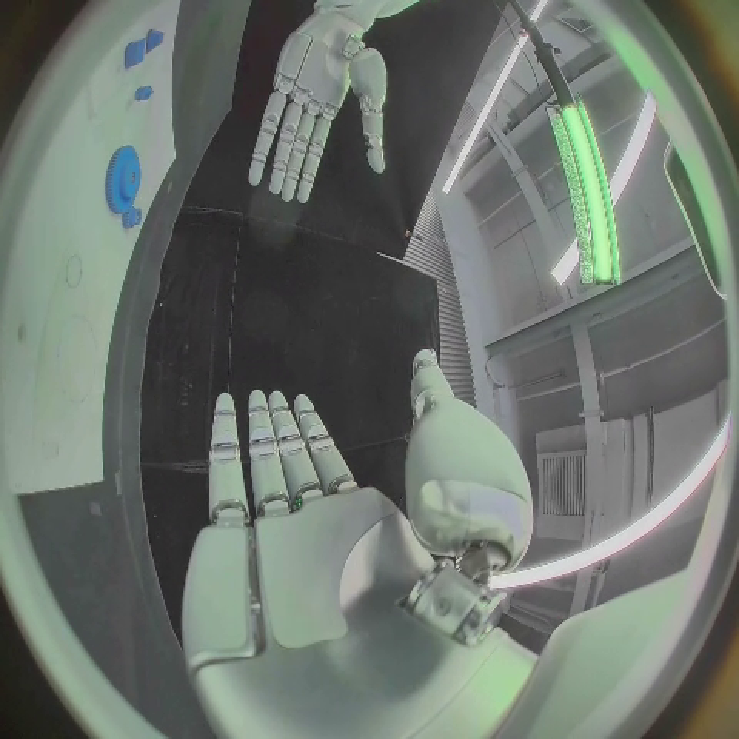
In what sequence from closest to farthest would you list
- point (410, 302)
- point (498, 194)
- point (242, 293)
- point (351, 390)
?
point (242, 293) < point (351, 390) < point (410, 302) < point (498, 194)

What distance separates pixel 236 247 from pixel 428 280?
3.472 feet

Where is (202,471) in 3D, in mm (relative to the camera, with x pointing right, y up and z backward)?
(-557, -288, -569)

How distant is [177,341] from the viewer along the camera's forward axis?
1.944 feet

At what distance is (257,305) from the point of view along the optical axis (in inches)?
29.81

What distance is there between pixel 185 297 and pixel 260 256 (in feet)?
1.113

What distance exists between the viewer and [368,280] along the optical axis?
1013mm

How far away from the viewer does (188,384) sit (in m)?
0.610

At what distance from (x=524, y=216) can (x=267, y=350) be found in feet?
8.566

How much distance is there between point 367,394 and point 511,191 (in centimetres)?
248.1

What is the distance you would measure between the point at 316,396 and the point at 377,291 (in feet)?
1.714

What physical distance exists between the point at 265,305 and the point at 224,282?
0.192 metres

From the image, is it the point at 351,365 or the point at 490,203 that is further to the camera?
the point at 490,203

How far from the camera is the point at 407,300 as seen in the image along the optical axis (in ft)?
3.638

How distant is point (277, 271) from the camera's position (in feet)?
2.640

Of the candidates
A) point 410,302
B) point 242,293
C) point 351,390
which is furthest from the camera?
point 410,302

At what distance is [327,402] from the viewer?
84.9 centimetres

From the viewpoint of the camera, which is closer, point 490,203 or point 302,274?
point 302,274

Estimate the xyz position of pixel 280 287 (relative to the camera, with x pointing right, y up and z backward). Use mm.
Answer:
(-338, 274, -806)

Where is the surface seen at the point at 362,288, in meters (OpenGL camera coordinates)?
(0.002, 0.314, -0.990)

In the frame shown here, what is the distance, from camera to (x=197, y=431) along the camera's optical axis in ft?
1.985

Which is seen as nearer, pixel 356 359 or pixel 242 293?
pixel 242 293

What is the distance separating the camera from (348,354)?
91.3cm
